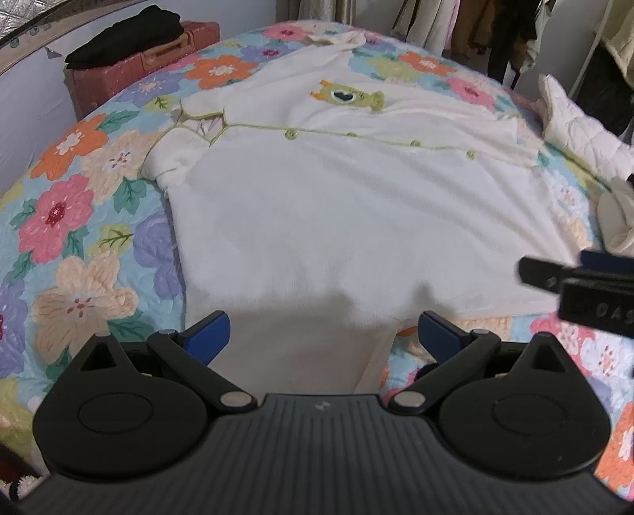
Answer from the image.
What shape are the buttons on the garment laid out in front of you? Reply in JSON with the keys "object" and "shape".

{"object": "buttons", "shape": "round"}

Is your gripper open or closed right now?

It's open.

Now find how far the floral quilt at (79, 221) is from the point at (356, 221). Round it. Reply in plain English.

Measured in 3D, the distance from the point at (356, 221) to the floral quilt at (79, 221) is 15 in.

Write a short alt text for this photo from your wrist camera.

A white garment with green trim lies spread out on a flowery bedcover in front of a black robot gripper.

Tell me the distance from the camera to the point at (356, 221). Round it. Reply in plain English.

The estimated depth of the point at (356, 221) from the camera is 14 in.

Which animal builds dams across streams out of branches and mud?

Beavers build dams across streams out of branches and mud.

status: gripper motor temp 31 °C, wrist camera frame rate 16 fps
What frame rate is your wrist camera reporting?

My wrist camera is reporting 16 fps.

